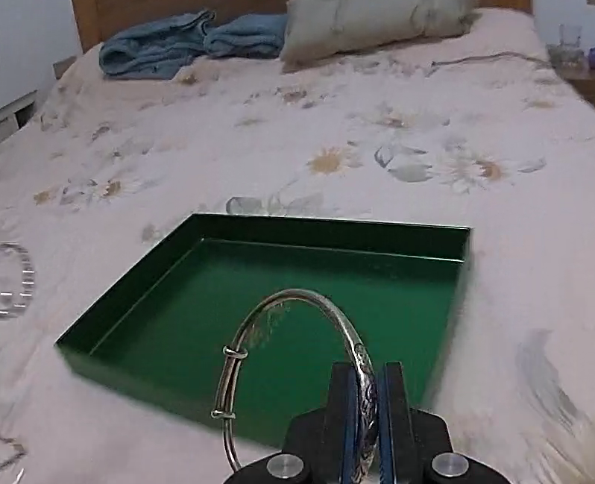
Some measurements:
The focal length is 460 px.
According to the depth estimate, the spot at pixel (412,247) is 40 cm from the camera.
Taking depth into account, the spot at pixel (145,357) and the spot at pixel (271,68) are 109 cm apart.
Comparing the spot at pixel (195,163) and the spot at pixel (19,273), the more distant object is the spot at pixel (195,163).
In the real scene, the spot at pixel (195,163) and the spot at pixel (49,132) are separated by 91 cm, point to point.
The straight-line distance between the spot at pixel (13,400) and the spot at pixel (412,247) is 39 cm.
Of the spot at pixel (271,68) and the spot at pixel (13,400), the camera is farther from the spot at pixel (271,68).
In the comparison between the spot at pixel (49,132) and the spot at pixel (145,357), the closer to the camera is the spot at pixel (145,357).
